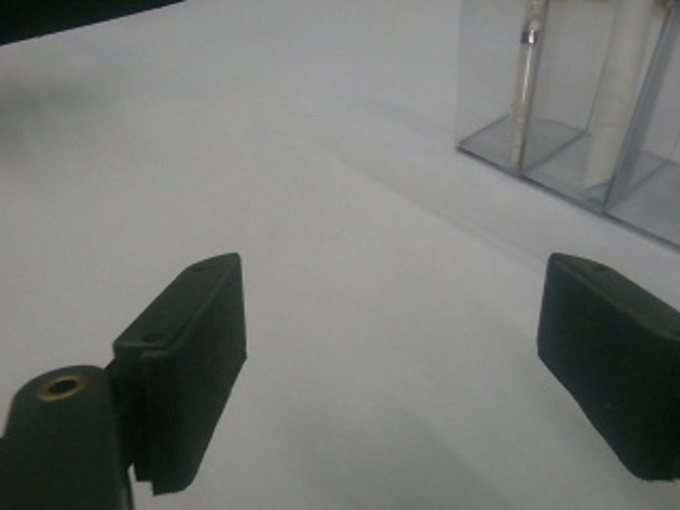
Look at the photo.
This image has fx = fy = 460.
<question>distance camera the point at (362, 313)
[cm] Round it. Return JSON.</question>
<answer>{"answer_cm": 17}</answer>
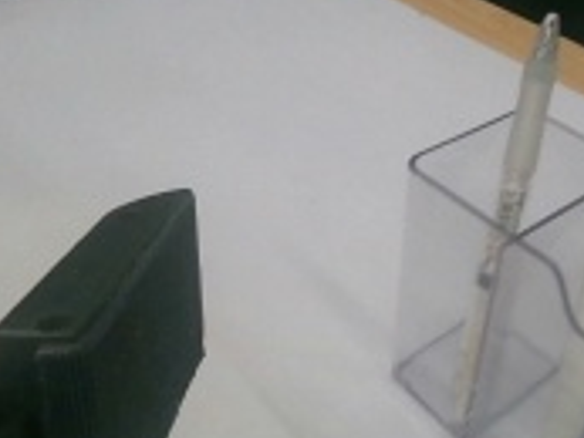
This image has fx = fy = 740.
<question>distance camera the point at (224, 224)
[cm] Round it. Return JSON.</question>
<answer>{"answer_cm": 37}</answer>
